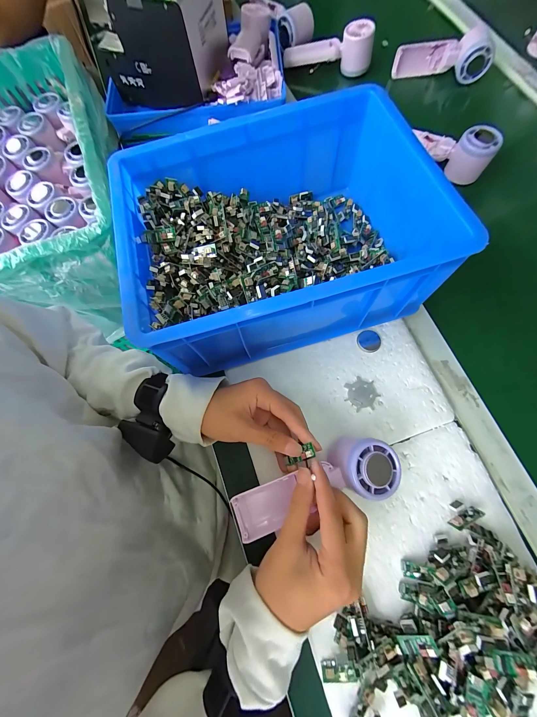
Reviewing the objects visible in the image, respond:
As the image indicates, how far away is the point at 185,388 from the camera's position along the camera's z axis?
11.13 inches

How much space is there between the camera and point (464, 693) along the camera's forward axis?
225 mm

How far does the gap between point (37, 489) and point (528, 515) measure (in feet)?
1.55

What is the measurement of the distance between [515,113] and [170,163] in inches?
29.49

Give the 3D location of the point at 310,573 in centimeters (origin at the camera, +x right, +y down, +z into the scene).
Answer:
(3.3, 17.0, 20.5)

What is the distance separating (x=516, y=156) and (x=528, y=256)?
25.1cm

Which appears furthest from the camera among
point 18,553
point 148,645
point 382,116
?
point 382,116

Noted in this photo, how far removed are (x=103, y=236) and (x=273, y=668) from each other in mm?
493

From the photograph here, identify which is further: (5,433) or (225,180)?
(225,180)

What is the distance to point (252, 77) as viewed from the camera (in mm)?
438

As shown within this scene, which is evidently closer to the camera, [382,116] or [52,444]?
[52,444]

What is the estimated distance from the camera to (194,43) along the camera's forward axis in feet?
1.35

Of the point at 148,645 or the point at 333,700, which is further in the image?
the point at 333,700

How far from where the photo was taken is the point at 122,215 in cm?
28.8

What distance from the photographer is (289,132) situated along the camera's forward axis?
0.33 meters

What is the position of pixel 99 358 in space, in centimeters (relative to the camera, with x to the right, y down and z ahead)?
(-20.3, -0.1, 31.3)

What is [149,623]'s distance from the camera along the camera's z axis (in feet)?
0.77

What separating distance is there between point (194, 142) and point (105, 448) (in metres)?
0.35

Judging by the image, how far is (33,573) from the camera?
0.16m

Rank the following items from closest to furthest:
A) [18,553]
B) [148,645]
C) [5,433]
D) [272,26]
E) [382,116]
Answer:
1. [18,553]
2. [5,433]
3. [148,645]
4. [382,116]
5. [272,26]

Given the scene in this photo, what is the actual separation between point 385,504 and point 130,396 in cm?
31.3

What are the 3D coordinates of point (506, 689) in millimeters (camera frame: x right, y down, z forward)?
(203, 281, 221)

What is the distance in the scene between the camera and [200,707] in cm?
21.3
